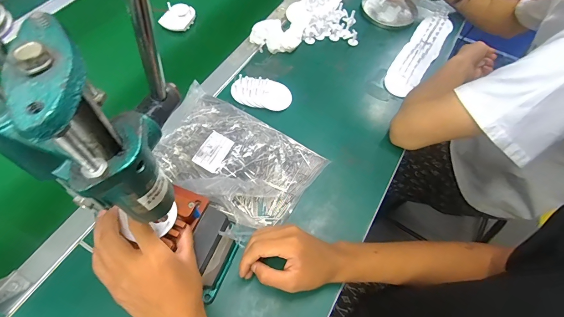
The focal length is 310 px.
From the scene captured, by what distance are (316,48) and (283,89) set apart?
0.150 metres

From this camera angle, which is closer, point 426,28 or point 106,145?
point 106,145

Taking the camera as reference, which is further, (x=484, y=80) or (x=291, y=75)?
(x=291, y=75)

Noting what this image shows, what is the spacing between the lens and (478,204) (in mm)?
709

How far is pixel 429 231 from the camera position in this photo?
122.9 centimetres

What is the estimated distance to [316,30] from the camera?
67.3 cm

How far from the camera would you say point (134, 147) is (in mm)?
216

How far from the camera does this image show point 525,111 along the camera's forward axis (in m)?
0.398

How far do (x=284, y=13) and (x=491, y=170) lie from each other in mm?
563

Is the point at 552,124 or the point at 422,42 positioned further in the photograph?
the point at 422,42

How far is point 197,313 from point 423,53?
24.38 inches

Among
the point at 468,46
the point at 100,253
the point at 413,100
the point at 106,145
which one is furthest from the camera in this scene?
the point at 468,46

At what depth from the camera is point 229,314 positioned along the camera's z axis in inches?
16.18

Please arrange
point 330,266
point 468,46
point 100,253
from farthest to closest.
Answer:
point 468,46, point 330,266, point 100,253

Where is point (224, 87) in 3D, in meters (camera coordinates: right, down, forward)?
(-0.107, -0.133, 0.583)

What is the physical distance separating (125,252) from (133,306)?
0.182ft

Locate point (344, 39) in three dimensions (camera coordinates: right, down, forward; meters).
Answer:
(0.135, -0.258, 0.680)

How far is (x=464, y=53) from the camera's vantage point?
0.615m

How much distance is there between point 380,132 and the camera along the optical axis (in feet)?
1.892

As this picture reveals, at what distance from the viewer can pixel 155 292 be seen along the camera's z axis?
0.311m

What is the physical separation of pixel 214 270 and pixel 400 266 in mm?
244

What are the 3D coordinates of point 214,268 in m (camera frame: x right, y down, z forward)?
(-0.089, 0.144, 0.413)

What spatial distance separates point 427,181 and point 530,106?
1.298ft
